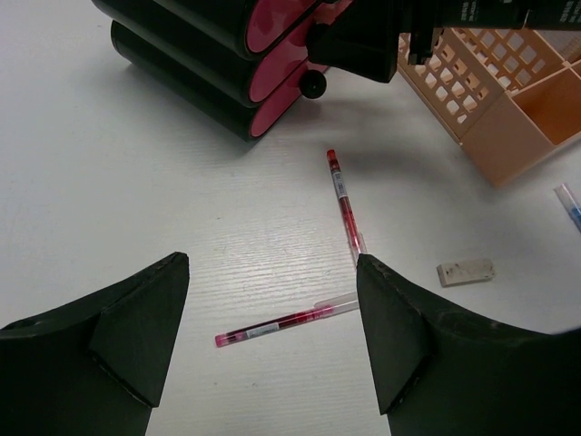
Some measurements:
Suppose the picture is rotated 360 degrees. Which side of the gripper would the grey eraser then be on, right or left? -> Right.
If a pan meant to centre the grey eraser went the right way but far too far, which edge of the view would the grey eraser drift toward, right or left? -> Left.
